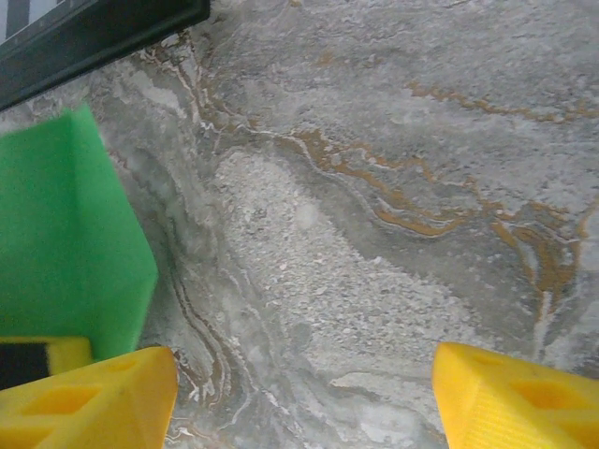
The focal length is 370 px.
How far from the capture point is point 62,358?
168mm

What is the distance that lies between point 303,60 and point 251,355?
0.148m

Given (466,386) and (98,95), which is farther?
(98,95)

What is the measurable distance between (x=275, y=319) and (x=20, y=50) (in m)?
0.274

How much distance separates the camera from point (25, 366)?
155 mm

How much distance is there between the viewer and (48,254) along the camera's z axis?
0.185m

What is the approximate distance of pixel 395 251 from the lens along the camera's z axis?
0.480ft

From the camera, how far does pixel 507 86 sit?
129 millimetres

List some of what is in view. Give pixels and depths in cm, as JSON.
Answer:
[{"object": "green paper", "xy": [65, 235], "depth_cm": 18.9}]

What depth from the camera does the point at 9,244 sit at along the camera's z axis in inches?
6.94

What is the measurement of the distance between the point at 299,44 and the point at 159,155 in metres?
0.112

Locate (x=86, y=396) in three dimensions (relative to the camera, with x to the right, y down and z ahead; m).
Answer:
(-0.042, 0.033, 0.071)

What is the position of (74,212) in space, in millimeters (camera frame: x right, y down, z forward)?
(-119, -6, 191)

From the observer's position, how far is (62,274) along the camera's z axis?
7.39 inches

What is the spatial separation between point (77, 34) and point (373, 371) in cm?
27.3

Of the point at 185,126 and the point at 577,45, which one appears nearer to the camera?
the point at 577,45

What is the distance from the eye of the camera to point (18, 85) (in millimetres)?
324

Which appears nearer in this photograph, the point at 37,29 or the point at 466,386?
the point at 466,386
